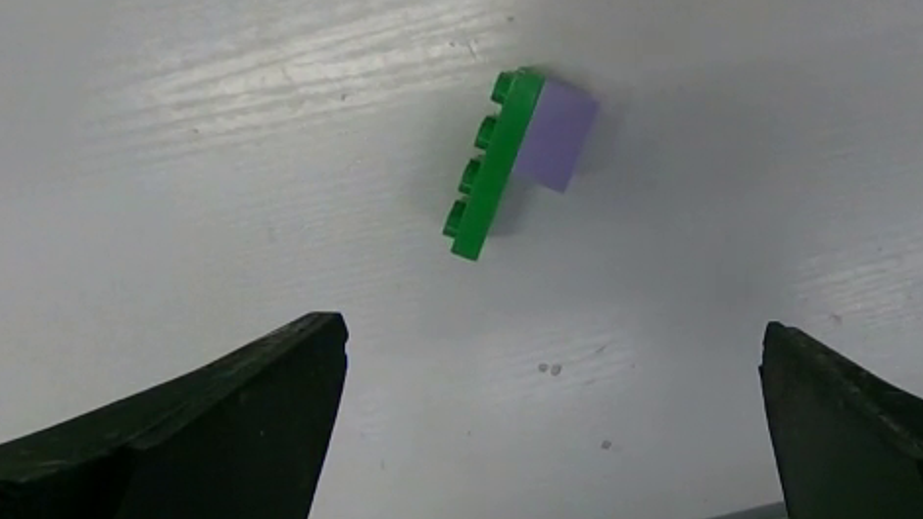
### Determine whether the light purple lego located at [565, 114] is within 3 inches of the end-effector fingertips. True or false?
false

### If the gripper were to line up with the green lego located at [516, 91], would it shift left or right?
left

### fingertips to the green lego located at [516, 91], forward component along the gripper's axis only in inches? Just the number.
4.4

